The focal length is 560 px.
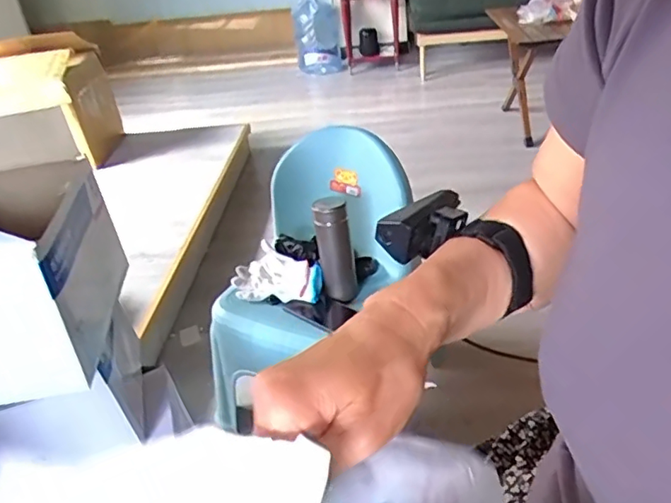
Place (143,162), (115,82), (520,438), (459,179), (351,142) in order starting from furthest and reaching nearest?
1. (115,82)
2. (459,179)
3. (143,162)
4. (351,142)
5. (520,438)

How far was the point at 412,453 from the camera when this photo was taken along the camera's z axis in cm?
32.6

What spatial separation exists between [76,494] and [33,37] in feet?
5.573

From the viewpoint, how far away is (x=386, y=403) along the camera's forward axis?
271 mm

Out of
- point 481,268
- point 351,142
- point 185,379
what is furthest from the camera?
point 185,379

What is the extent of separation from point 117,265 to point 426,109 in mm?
2187

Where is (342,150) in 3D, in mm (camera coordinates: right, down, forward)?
(13, -192, 1066)

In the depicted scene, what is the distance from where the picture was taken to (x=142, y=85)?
8.595ft

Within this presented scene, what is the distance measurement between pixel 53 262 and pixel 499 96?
2.349m

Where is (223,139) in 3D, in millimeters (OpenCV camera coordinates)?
(-399, -401, 2004)

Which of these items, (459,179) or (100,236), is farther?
(459,179)

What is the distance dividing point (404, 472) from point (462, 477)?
40 mm

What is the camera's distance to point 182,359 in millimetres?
1349

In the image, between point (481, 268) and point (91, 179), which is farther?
point (91, 179)

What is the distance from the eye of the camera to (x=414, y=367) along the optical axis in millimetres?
285

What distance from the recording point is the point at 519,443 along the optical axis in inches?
18.14

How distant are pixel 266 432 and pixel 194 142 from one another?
183.2cm

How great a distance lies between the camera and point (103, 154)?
2.140 metres

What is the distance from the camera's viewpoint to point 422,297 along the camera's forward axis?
1.026ft

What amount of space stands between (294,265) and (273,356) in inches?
6.57

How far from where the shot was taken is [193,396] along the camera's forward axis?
1.400 meters

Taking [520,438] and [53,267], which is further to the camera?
[53,267]

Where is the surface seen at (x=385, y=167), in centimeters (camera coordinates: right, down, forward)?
(9.2, -15.4, 103.0)
